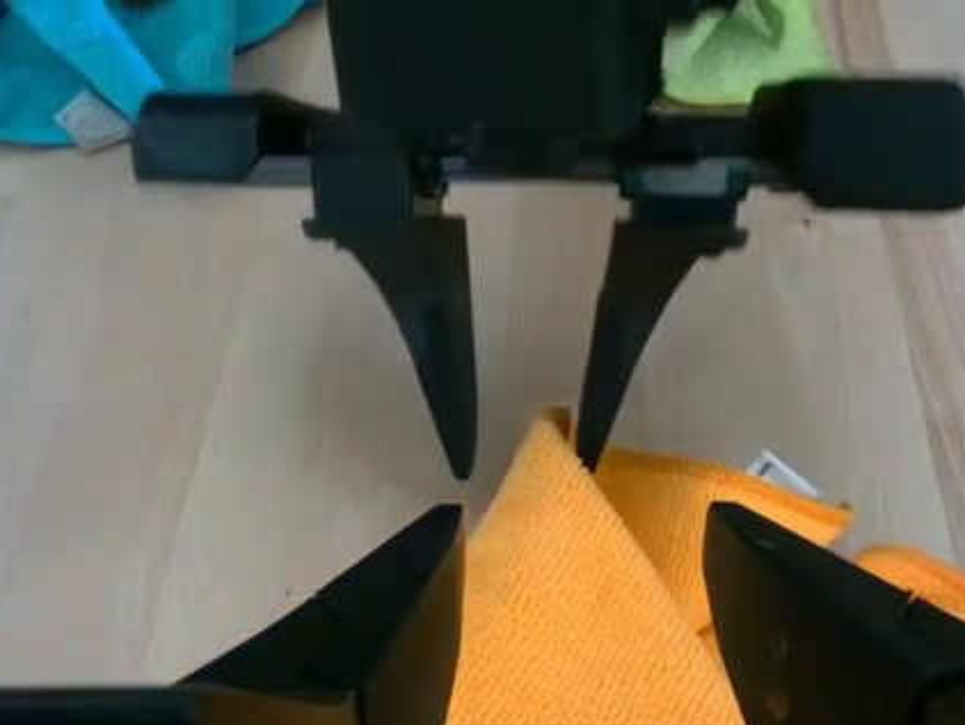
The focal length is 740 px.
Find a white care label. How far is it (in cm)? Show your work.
Location: (90, 122)
Edges: (69, 101), (111, 143)
Apparent span = √((111 − 69)² + (143 − 101)²) = 59 px
Actual span ≈ 2.3 cm
Depth = focal length × actual span / apparent span = 740 × 2.3 / 59 = 28.8 cm
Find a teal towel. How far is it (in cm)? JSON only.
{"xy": [72, 56], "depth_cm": 27.4}
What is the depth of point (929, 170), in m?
0.145
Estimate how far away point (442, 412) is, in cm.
19.6
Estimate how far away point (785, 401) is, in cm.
24.8
